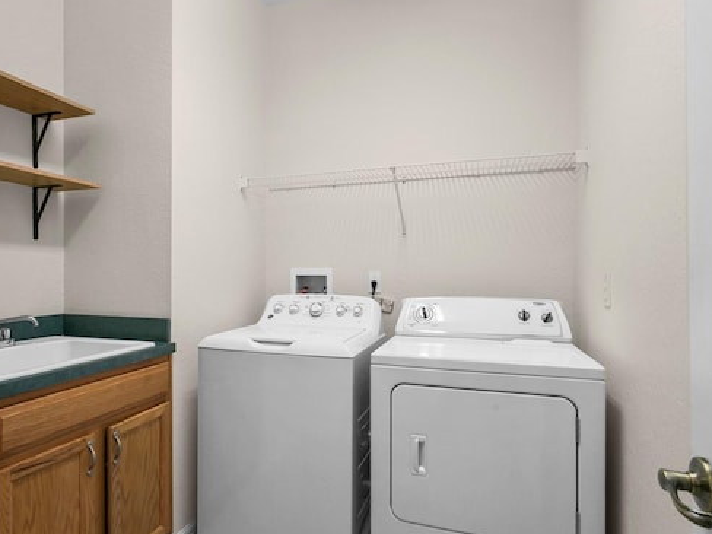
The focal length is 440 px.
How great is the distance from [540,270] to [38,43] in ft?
8.48

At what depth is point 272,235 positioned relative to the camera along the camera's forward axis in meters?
2.66

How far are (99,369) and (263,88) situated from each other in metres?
1.98

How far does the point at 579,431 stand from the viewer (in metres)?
1.45

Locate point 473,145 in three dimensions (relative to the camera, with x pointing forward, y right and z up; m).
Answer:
(2.38, 0.60, 0.64)

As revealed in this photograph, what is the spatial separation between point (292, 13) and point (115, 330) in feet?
6.97

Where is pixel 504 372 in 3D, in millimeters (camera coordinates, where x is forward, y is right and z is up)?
(1515, 488, -355)

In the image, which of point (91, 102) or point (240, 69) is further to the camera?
point (240, 69)

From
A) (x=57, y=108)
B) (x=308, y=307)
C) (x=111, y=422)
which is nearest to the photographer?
(x=111, y=422)

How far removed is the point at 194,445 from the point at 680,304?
1.89 metres

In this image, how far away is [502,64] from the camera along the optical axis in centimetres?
235

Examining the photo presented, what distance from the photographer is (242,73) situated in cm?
245

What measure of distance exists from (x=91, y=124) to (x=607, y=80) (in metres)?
2.13

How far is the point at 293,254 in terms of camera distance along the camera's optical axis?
2.62 metres

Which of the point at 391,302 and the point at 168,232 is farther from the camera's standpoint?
the point at 391,302

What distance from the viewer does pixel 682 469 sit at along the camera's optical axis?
1.04 m

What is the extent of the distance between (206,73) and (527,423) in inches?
79.8

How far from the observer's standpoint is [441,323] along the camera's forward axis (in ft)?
6.85

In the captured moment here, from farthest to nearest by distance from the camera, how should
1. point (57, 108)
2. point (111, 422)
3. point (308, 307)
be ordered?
point (308, 307)
point (57, 108)
point (111, 422)

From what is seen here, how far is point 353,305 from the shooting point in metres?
2.20

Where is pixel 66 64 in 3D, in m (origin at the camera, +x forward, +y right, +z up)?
(1.96, -1.37, 0.96)

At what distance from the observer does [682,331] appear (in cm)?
104
